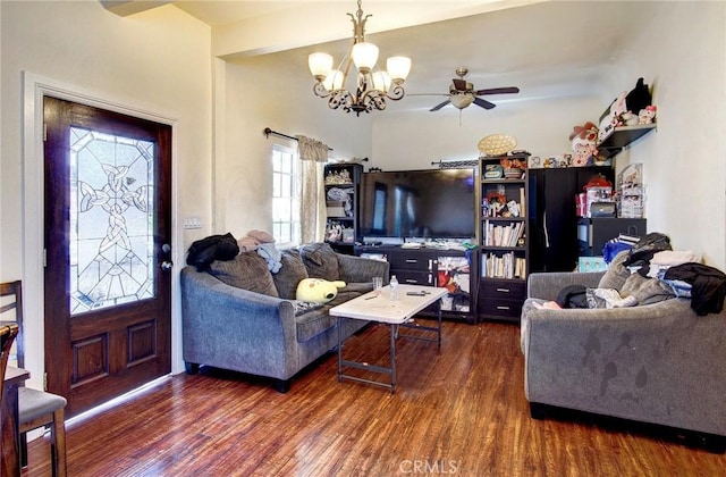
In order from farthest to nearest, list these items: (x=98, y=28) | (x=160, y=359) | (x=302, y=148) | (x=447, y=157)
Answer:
(x=447, y=157) → (x=302, y=148) → (x=160, y=359) → (x=98, y=28)

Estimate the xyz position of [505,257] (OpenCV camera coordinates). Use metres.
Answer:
(1.65, 0.22, 4.61)

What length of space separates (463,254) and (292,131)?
240 cm

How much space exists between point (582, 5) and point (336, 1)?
6.04ft

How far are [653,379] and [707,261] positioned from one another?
2.71 feet

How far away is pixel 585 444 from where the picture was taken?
2172 millimetres

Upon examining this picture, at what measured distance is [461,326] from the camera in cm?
450

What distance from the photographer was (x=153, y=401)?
8.79ft

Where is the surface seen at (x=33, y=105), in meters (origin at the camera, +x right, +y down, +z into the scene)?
(-1.81, -0.73, 2.19)

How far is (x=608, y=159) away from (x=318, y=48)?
366 centimetres

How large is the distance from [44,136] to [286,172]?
2.45 m

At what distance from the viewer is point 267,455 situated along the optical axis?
6.80 feet

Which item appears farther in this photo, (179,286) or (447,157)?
(447,157)

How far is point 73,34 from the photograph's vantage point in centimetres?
238

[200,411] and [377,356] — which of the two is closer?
[200,411]

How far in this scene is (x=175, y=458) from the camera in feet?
6.72

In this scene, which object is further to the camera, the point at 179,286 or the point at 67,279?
the point at 179,286

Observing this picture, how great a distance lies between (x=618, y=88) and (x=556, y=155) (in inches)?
48.2

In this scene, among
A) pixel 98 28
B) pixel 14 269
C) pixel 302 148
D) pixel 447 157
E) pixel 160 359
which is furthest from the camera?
pixel 447 157

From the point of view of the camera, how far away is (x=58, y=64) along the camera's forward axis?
2.31m

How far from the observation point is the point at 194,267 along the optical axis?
3.18m

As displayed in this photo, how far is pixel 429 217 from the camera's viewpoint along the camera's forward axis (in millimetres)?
4973

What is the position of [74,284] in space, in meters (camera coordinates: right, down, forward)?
(-1.77, 0.28, 2.45)
